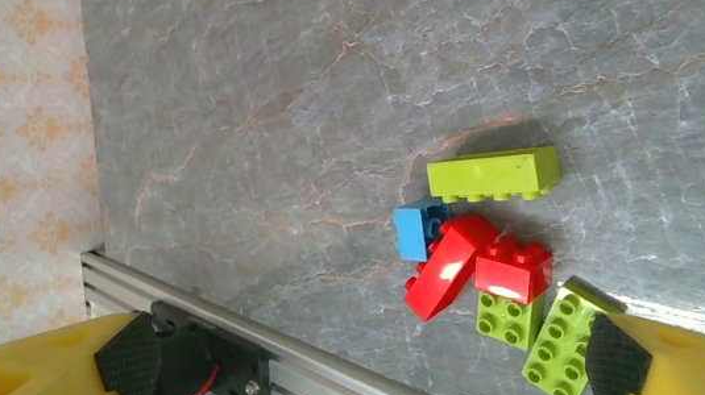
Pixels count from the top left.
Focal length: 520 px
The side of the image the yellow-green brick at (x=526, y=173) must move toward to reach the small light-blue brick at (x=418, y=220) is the left.
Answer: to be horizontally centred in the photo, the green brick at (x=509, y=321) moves left.
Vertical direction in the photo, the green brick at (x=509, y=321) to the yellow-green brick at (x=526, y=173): up.
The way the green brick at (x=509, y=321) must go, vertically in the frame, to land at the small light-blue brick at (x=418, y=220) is up.
